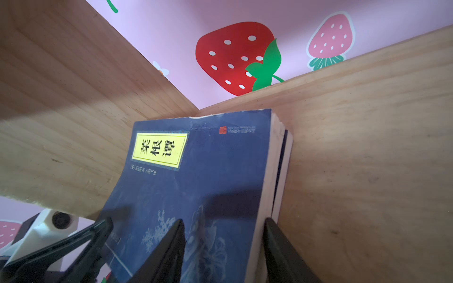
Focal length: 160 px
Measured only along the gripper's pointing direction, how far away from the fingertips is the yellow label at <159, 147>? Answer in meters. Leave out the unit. 0.08
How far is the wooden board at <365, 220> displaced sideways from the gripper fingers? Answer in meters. 0.07 to the right
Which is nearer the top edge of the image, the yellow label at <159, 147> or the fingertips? the yellow label at <159, 147>
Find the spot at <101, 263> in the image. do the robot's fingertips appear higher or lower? higher
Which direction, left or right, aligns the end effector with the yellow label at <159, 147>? left
